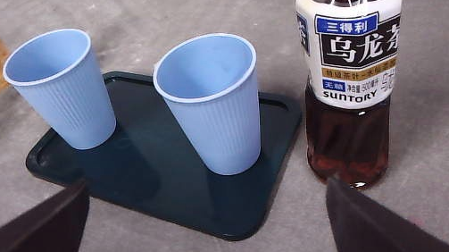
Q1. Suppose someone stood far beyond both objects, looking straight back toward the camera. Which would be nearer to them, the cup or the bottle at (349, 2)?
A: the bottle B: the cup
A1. B

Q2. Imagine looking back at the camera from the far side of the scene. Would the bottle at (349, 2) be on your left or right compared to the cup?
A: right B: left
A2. B

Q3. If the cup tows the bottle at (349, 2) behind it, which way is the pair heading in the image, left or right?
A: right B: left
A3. B

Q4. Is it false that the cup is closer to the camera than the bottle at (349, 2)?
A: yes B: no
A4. A

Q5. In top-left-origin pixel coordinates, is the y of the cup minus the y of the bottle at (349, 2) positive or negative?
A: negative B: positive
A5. B

